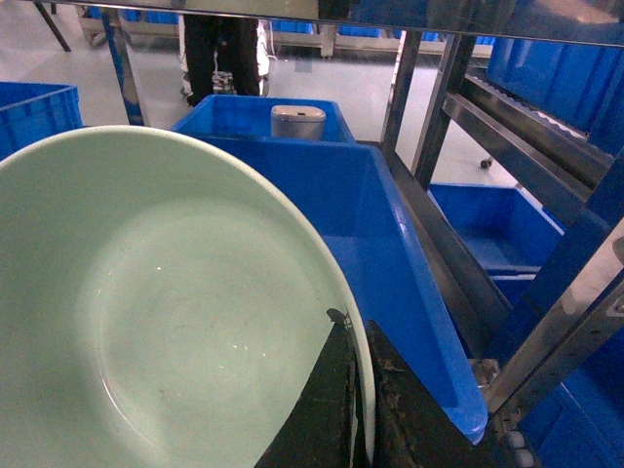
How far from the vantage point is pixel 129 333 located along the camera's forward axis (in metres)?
0.13

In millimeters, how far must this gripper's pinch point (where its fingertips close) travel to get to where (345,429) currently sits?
36

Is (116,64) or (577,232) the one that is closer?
(577,232)

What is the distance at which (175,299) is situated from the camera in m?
0.13

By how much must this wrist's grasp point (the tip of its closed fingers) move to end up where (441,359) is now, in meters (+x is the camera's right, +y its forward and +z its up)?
(0.075, 0.171, -0.059)

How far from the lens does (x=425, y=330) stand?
307 millimetres

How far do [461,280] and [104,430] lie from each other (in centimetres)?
57.7

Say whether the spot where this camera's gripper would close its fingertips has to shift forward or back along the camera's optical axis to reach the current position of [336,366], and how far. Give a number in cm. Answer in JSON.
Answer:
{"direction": "back", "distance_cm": 2.4}

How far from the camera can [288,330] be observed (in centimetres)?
11.7

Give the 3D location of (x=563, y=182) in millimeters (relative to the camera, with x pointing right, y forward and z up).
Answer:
(336, 542, 83)

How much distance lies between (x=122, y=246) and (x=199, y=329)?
3.6cm

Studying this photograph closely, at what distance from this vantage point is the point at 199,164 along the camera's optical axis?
9.0 centimetres

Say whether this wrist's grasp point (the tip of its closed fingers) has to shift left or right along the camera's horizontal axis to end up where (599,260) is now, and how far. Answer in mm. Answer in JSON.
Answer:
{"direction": "right", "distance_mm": 238}

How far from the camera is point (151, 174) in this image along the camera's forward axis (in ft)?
0.34

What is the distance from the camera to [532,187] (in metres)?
0.61

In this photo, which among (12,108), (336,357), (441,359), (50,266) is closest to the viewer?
(336,357)

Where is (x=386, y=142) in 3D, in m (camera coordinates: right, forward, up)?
(0.175, 1.043, 0.266)

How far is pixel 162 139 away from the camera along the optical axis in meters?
0.08

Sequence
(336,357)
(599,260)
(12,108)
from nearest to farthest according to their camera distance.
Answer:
1. (336,357)
2. (599,260)
3. (12,108)

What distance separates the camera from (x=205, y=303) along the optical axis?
0.412 feet

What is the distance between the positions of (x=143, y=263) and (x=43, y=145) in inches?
2.00

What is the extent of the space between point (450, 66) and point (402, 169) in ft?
0.83

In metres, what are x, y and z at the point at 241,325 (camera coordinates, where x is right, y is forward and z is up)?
(-0.025, 0.124, -0.026)

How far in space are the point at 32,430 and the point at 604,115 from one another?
777 millimetres

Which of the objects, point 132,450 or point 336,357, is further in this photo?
point 132,450

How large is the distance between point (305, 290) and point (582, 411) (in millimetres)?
700

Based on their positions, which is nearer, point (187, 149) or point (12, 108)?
point (187, 149)
